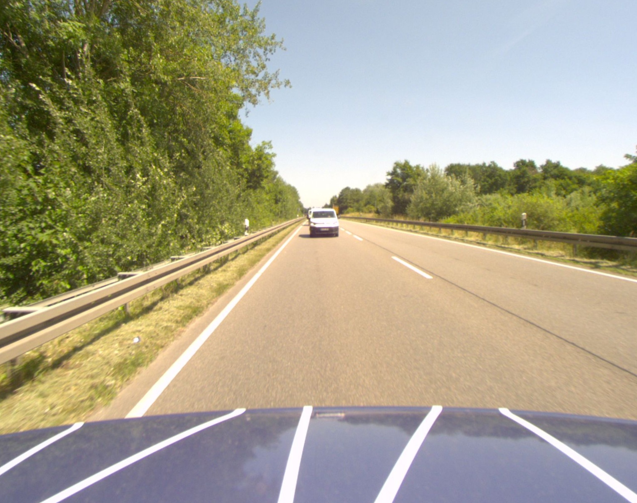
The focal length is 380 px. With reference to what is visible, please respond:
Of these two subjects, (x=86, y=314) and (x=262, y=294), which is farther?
(x=262, y=294)

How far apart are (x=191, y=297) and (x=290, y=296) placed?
190 centimetres

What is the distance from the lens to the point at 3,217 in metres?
5.94

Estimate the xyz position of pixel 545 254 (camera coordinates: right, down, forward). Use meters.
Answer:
(7.62, 0.04, 13.10)

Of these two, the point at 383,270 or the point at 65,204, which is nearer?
the point at 65,204

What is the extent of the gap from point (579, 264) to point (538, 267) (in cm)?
170

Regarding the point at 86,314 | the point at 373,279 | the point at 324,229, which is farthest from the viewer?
the point at 324,229

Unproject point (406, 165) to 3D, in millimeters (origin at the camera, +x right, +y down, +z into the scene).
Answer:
(11732, -11490, 50612)

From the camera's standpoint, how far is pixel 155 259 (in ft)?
31.9

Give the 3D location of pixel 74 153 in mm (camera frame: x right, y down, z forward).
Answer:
(-5434, -2167, 8168)

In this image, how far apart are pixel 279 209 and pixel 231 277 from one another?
161ft

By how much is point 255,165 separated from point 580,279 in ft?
77.7

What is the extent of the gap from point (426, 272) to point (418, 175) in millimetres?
44659

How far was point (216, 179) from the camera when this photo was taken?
18824 mm

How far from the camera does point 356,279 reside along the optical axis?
9429 mm

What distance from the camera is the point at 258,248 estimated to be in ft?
54.9

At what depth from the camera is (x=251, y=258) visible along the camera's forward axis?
13510 millimetres

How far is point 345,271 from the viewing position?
1086 cm

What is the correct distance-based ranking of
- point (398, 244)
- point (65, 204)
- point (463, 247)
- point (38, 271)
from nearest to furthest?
point (38, 271), point (65, 204), point (463, 247), point (398, 244)

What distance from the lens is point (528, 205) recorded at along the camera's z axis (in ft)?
61.5

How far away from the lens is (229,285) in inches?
344

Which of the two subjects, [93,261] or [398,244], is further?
[398,244]

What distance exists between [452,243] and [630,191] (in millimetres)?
7300
